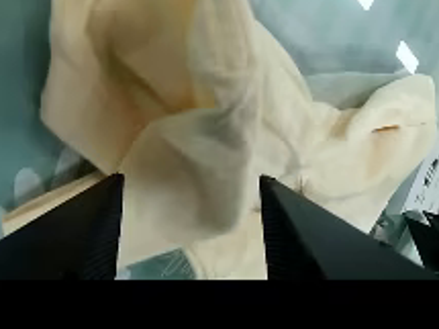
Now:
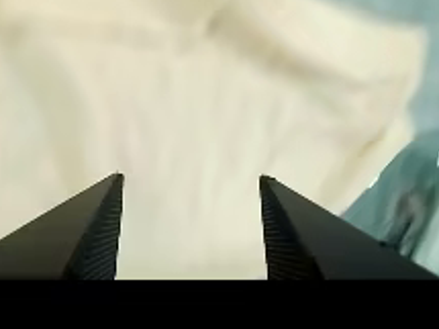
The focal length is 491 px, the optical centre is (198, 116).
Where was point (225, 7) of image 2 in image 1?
out of view
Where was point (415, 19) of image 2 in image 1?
out of view
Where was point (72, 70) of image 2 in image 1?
out of view
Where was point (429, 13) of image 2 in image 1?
out of view
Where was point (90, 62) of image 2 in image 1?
out of view
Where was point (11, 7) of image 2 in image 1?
out of view
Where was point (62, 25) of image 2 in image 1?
out of view
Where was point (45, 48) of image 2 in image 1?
out of view
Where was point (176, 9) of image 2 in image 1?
out of view
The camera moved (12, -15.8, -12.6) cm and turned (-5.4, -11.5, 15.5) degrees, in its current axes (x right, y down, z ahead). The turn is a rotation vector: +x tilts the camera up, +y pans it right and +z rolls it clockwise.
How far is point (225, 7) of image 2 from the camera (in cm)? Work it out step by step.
Same point in image 1: out of view, so can't triangulate
Depth ≈ 44.3 cm
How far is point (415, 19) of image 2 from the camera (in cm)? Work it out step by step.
Same point in image 1: out of view, so can't triangulate
Depth ≈ 74.2 cm
